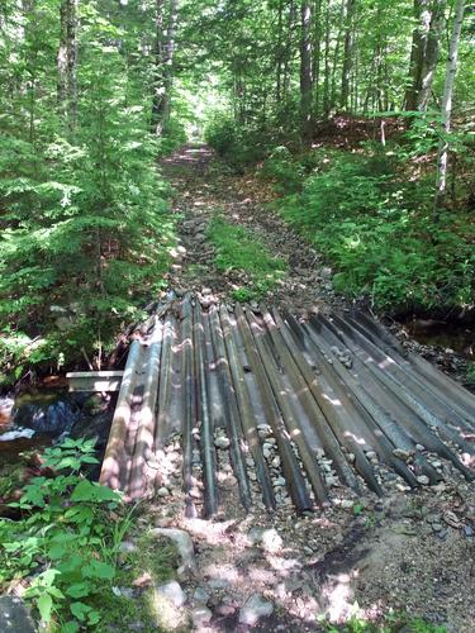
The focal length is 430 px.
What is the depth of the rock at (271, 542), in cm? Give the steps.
Edges: (271, 528), (271, 553)
True size ≈ 21.5 cm
Size in the image = 553 - 528 = 25 px
Depth = focal length · true size / size in the image = 430 · 21.5 / 25 = 369.8 cm
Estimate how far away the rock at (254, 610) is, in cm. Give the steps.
Edges: (261, 595), (241, 623)
True size ≈ 25.0 cm
Size in the image = √((261 - 241)² + (623 - 595)²) = 34 px
Depth = focal length · true size / size in the image = 430 · 25.0 / 34 = 316.2 cm
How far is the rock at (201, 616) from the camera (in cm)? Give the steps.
Edges: (201, 605), (201, 626)
True size ≈ 14.8 cm
Size in the image = 626 - 605 = 21 px
Depth = focal length · true size / size in the image = 430 · 14.8 / 21 = 303.0 cm
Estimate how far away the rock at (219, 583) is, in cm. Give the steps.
Edges: (208, 584), (228, 583)
True size ≈ 15.3 cm
Size in the image = √((228 - 208)² + (584 - 583)²) = 20 px
Depth = focal length · true size / size in the image = 430 · 15.3 / 20 = 328.9 cm
